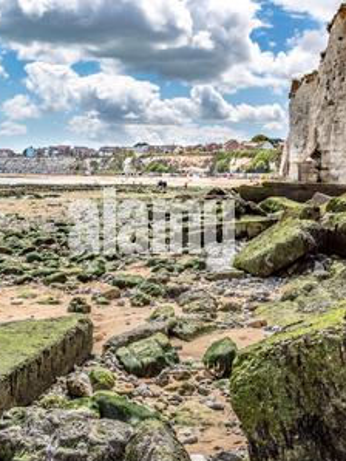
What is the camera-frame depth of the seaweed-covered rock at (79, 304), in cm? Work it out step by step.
Opposite edges: (67, 306), (90, 306)
Real size parallel to the image plane ≈ 31.7 cm
Size in pixels = 90 - 67 = 23 px
Focal length ≈ 610 px
Distance = focal length · real size / size in pixels = 610 · 31.7 / 23 = 840.7 cm
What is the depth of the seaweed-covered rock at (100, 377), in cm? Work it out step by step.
Opposite edges: (89, 378), (115, 378)
Real size parallel to the image plane ≈ 22.6 cm
Size in pixels = 115 - 89 = 26 px
Distance = focal length · real size / size in pixels = 610 · 22.6 / 26 = 530.2 cm
